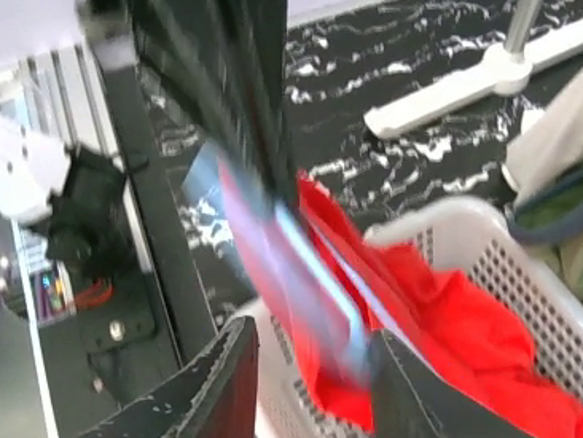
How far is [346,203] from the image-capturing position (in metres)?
0.664

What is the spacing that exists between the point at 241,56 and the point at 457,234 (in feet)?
1.293

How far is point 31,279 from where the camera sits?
63.7cm

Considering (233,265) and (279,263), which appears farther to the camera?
(233,265)

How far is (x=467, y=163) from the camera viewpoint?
683 mm

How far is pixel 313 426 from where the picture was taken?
1.784ft

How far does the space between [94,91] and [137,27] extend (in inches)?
23.37

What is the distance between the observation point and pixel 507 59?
708mm

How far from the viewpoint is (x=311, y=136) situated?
712 mm

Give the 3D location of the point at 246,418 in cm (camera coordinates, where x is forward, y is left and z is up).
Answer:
(14.0, 1.0, -4.5)

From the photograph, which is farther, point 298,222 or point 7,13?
point 7,13

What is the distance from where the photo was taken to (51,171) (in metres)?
0.501

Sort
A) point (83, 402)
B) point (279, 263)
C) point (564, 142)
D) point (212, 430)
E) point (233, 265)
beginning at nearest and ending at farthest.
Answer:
1. point (212, 430)
2. point (279, 263)
3. point (564, 142)
4. point (83, 402)
5. point (233, 265)

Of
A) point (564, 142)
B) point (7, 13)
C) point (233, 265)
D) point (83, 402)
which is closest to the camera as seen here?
point (564, 142)

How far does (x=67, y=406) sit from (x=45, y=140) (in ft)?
0.792

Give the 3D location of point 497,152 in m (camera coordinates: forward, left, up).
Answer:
(0.688, -0.229, 0.074)

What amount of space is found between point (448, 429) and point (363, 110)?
665 millimetres

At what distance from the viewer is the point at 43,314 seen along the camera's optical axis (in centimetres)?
61.6

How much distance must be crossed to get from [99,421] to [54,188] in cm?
21.4

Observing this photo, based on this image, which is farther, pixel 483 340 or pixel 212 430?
pixel 483 340

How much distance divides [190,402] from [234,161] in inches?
4.92

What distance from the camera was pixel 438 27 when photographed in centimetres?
78.9

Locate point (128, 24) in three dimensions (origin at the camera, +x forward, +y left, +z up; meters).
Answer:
(0.218, 0.055, 0.066)
